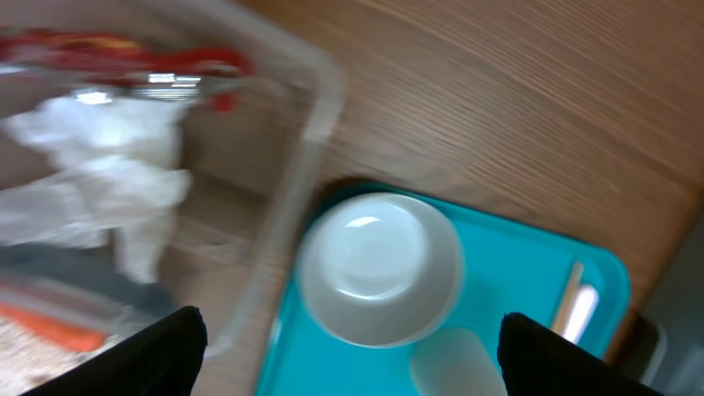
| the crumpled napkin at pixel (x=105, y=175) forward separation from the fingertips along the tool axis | 15.8cm |
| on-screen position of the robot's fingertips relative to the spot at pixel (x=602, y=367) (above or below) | above |
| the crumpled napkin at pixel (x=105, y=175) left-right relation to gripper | left |
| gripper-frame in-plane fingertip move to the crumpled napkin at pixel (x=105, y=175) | left: 17.3cm, down: 2.2cm |
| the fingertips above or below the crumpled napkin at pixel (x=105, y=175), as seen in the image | below |
